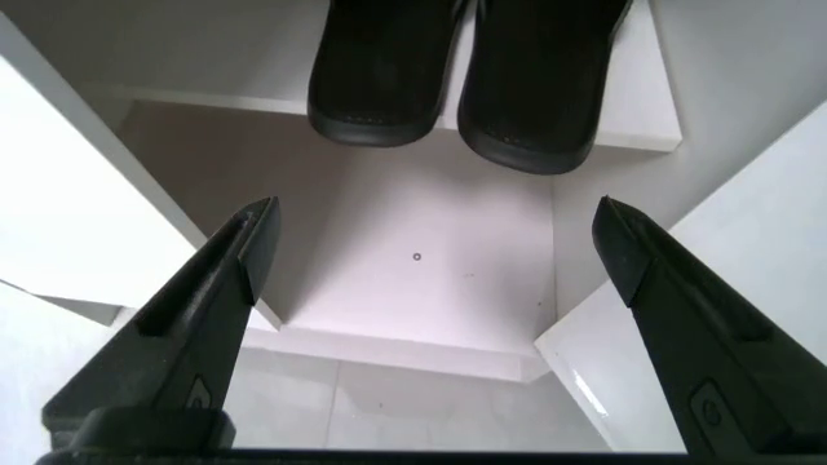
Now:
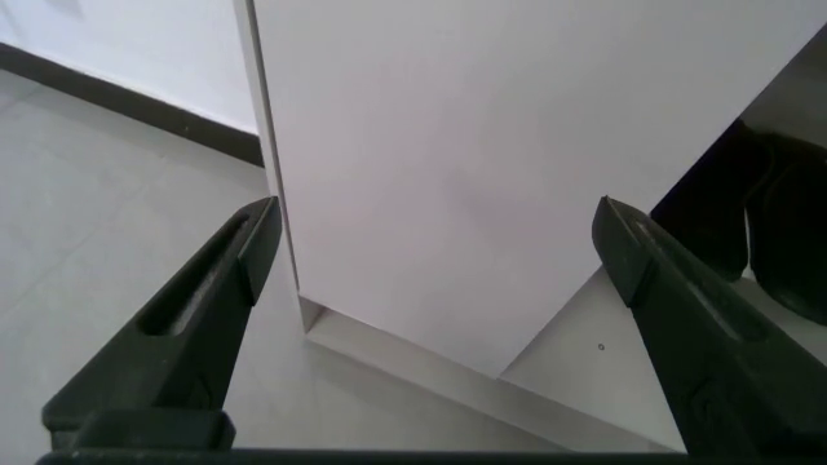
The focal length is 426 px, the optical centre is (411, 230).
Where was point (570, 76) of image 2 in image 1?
out of view
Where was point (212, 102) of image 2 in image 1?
out of view
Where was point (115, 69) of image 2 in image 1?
out of view
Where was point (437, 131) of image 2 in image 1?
out of view
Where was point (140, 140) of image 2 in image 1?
out of view
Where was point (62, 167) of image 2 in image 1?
out of view
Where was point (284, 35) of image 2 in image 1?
out of view
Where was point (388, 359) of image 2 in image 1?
hidden
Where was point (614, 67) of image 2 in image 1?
out of view
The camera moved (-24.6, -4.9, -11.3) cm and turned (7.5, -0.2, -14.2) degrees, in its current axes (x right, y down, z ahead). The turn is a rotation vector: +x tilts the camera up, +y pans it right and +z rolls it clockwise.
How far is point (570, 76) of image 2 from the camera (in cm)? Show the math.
Same point in image 1: out of view, so can't triangulate
Depth: about 23.6 cm
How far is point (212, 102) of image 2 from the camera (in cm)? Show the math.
Same point in image 1: out of view, so can't triangulate
Depth: about 73.6 cm
